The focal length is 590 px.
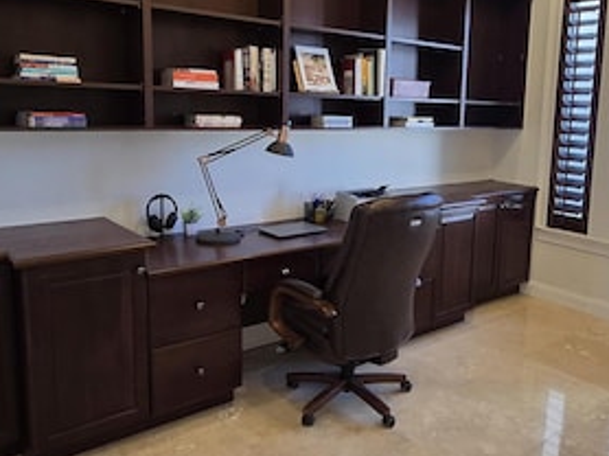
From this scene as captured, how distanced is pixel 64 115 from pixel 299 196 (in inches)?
56.8

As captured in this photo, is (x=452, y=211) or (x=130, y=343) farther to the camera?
(x=452, y=211)

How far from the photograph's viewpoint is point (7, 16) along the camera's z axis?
2678 mm

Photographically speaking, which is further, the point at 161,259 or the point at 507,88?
the point at 507,88

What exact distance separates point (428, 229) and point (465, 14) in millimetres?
2025

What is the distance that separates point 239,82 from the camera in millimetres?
3060

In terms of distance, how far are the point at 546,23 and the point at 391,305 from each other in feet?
9.06

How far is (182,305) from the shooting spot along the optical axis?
2.75m

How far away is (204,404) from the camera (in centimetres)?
293

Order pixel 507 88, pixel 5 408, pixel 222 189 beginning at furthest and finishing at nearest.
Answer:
pixel 507 88
pixel 222 189
pixel 5 408

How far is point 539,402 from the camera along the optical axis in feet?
9.59

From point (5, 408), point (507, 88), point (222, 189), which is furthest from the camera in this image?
point (507, 88)

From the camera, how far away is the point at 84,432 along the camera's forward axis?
2.62 m

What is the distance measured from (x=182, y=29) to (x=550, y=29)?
8.85 ft

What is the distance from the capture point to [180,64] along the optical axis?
3102 millimetres

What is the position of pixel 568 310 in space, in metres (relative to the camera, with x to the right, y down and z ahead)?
(1.97, 0.60, 4.16)

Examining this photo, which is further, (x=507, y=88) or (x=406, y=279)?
(x=507, y=88)

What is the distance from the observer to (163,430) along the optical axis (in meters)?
2.82

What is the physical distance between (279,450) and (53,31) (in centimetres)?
211

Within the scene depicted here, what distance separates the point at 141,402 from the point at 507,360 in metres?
2.01

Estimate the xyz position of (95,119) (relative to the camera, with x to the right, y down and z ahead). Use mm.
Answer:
(-975, -533, 2962)

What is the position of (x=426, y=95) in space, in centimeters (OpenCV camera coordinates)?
(85, -91, 387)

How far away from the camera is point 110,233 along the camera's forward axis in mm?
2729
